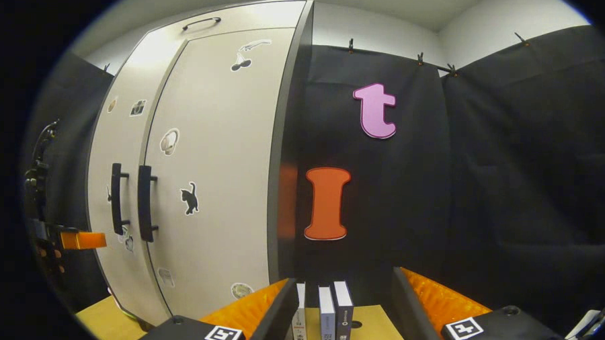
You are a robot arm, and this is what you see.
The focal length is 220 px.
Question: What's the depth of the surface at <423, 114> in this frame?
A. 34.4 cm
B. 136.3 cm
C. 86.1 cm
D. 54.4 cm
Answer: C.

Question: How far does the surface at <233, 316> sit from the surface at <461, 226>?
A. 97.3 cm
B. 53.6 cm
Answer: A.

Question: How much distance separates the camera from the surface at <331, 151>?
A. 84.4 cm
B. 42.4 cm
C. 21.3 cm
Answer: A.

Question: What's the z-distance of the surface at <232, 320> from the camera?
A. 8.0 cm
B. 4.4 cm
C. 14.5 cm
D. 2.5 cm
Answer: A.

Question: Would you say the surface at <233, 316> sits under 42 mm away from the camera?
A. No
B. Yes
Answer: A.

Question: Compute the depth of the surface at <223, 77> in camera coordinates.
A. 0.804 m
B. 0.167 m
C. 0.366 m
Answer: C.

